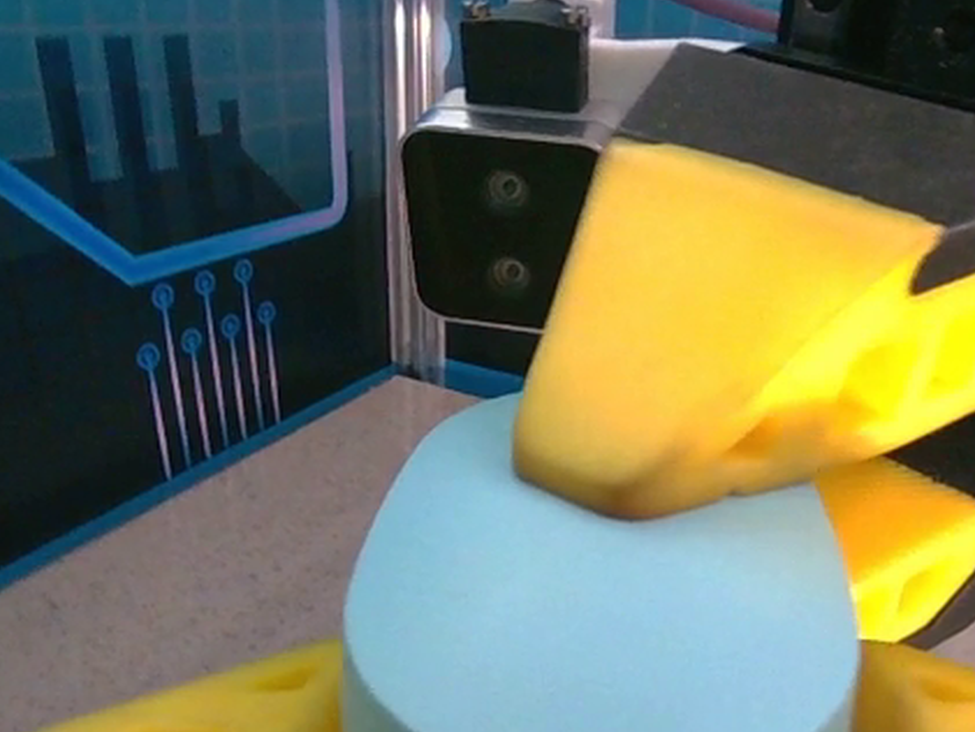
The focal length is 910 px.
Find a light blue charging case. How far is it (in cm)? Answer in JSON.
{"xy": [598, 709], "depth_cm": 6.1}
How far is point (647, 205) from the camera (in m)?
0.085
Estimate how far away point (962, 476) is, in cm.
12.6
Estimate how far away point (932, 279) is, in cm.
7.9
